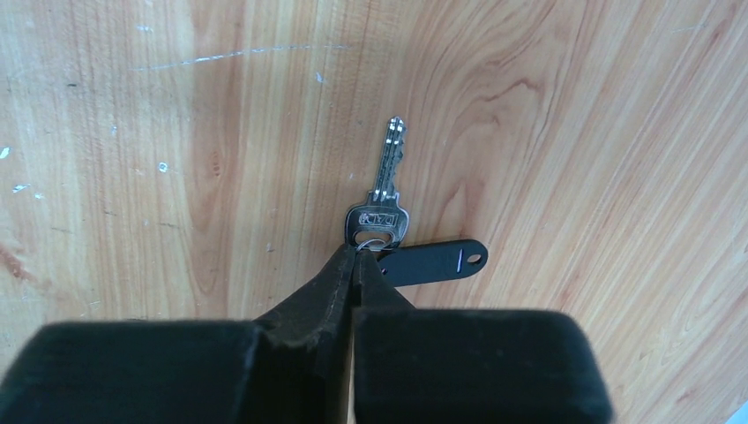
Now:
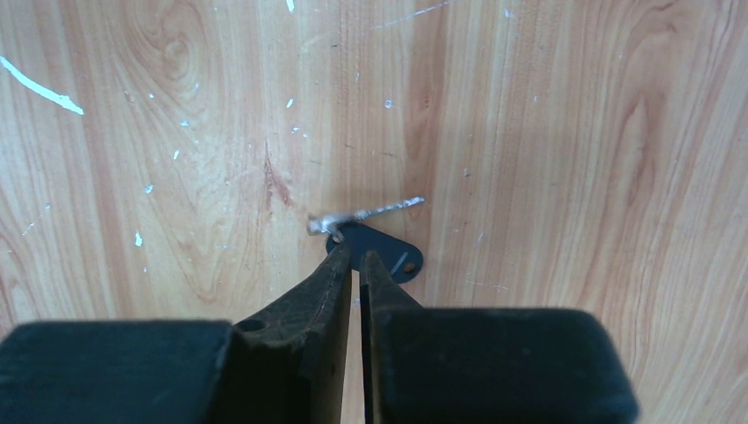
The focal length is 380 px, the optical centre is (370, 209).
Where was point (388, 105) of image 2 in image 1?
[163, 169]
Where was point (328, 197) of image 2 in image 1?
[84, 270]
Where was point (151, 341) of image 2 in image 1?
on the gripper
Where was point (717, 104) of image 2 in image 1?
[528, 196]
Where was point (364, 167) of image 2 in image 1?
[134, 238]
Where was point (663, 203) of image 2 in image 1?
[474, 279]
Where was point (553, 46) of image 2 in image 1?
[373, 122]
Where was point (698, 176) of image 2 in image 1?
[506, 257]
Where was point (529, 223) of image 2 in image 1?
hidden
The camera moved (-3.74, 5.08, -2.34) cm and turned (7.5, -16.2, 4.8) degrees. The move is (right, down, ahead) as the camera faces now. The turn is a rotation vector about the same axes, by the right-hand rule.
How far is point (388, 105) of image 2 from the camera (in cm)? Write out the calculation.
In image 1: (163, 169)
Lens distortion: small
Corrected for the turn = (163, 169) rotated by (-7.5, 16.2, -4.8) degrees = (287, 232)
Parallax in y = 232 - 105 = 127 px
Pixels from centre = 232 - 209 = 23 px
Depth = (focal length · move down - pixels from centre · move ahead) / parallax = (380 · 5.08 - 23 · (-2.34)) / 127 = (1930.4 - (-53.82)) / 127 = 1984.22 / 127 = 15.6 cm
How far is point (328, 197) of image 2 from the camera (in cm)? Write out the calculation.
In image 1: (84, 270)
Lens distortion: small
Corrected for the turn = (84, 270) rotated by (-7.5, 16.2, -4.8) degrees = (227, 327)
Parallax in y = 327 - 197 = 130 px
Pixels from centre = 327 - 209 = 118 px
Depth = (focal length · move down - pixels from centre · move ahead) / parallax = (380 · 5.08 - 118 · (-2.34)) / 130 = (1930.4 - (-276.12)) / 130 = 2206.52 / 130 = 17.0 cm
